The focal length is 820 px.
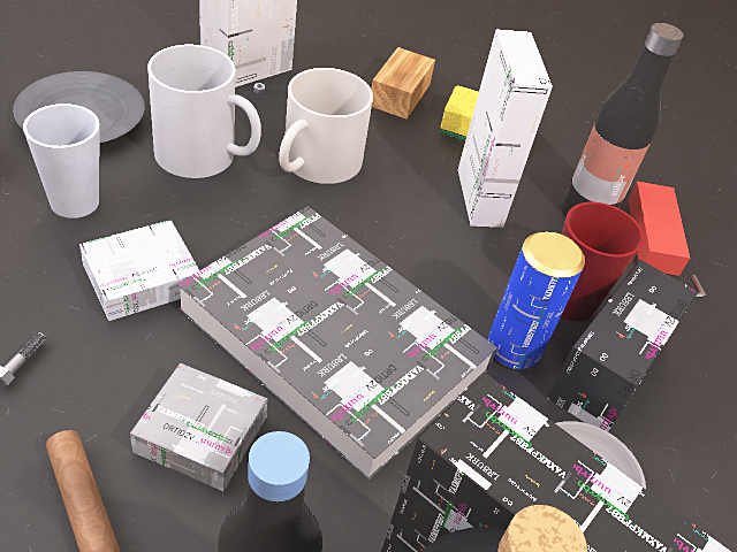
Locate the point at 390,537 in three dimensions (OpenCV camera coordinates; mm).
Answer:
(14, 167, 521)

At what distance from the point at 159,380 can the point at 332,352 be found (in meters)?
0.15

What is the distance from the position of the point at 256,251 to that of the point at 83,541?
0.30 metres

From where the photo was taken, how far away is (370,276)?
0.77 meters

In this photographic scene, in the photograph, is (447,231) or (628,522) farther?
(447,231)

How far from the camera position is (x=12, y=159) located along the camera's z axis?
0.86 metres

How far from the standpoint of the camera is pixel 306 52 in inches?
42.55

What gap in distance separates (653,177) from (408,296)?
412 mm

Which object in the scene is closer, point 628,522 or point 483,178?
point 628,522

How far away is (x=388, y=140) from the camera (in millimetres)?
973

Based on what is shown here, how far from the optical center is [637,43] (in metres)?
1.22

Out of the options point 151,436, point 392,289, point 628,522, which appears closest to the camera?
point 628,522

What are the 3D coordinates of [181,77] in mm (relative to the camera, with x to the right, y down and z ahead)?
(-202, -215, 883)

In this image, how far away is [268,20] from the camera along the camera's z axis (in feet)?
3.18

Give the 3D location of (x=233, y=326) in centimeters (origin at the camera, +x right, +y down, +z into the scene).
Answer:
(-11.7, 4.3, 70.7)

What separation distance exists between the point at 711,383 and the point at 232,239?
0.49 m

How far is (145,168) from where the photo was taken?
88.2 centimetres

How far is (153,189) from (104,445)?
310 millimetres

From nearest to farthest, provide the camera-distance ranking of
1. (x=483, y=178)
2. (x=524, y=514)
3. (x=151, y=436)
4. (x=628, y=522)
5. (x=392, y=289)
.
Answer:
(x=524, y=514) < (x=628, y=522) < (x=151, y=436) < (x=392, y=289) < (x=483, y=178)

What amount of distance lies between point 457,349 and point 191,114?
0.36 m

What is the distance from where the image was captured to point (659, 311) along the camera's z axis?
0.73 m

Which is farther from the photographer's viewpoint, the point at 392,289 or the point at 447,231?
the point at 447,231

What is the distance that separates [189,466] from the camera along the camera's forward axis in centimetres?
62.9
